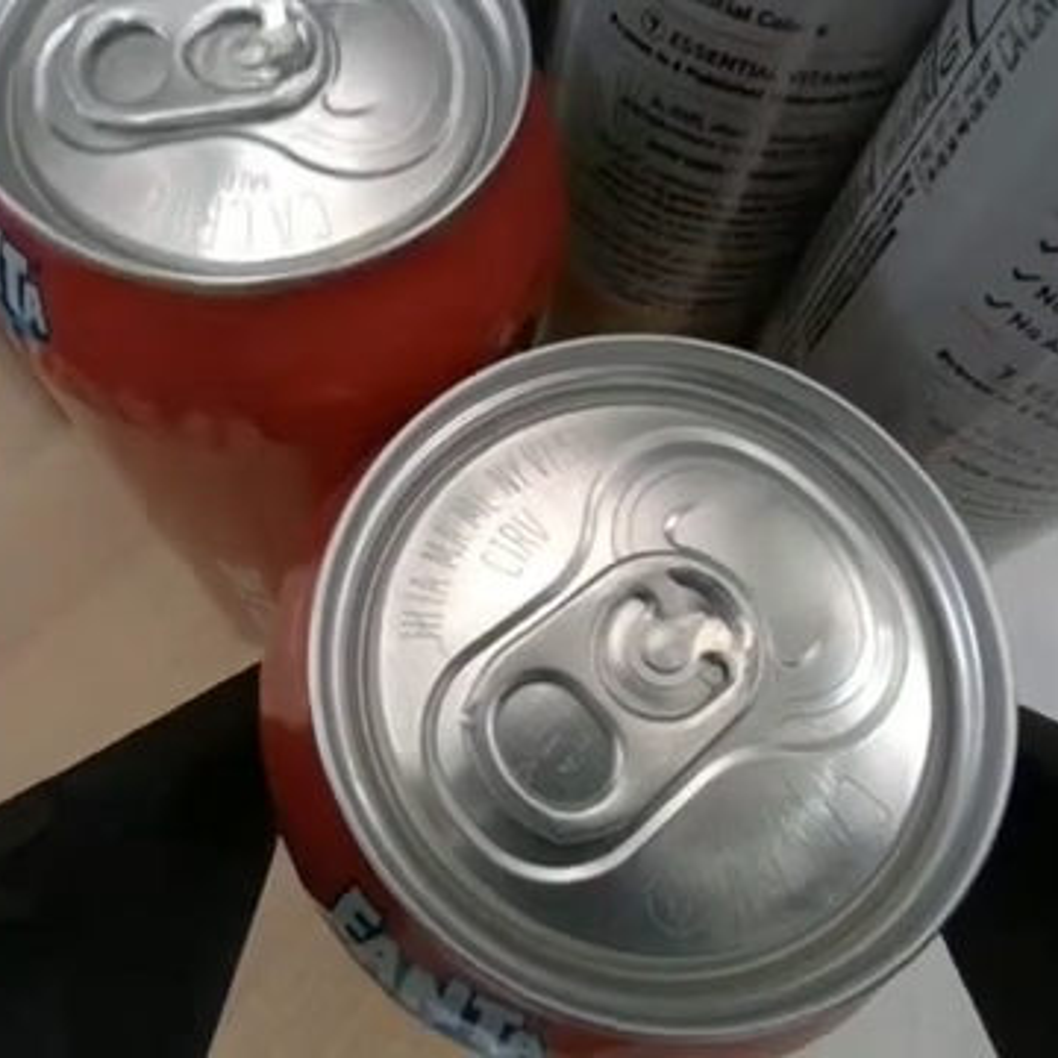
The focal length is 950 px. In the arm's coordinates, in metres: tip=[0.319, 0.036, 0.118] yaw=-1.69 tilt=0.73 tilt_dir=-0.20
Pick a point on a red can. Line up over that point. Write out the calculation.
Red can: pixel (668, 692)
Where the gripper would land: (572, 704)
Error right in the picture ≈ 0.002 m
Error up in the picture ≈ -0.007 m
Picture right, in the arm's axes = (cos(yaw), sin(yaw)) = (cos(-1.69), sin(-1.69)) = (-0.119, -0.993)
Picture up, in the arm's axes = (-sin(yaw), cos(yaw)) = (0.993, -0.119)
Move = error right × picture right + error up × picture up = 0.002 × (-0.119, -0.993) + (-0.007) × (0.993, -0.119) = (-0.007, -0.001) m
Target = tip + move = (0.319, 0.036) + (-0.007, -0.001) = (0.312, 0.035) m
Length of the move = √((-0.007)² + (-0.001)²) = 0.007 m
Lined up before the move (within 0.02 m)? 0.007 < 0.02, so yes
